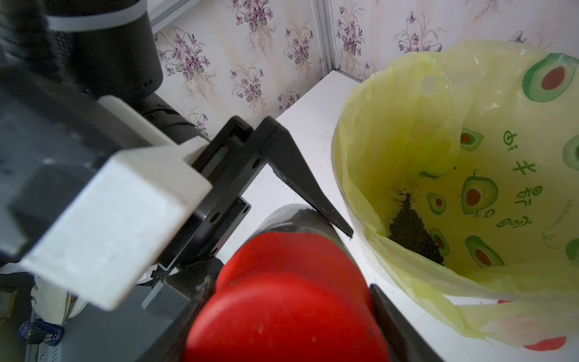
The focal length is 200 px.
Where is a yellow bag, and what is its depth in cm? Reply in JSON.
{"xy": [457, 128], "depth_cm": 29.4}
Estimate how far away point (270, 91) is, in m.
0.74
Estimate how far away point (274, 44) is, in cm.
65.2
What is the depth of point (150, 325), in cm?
52.3
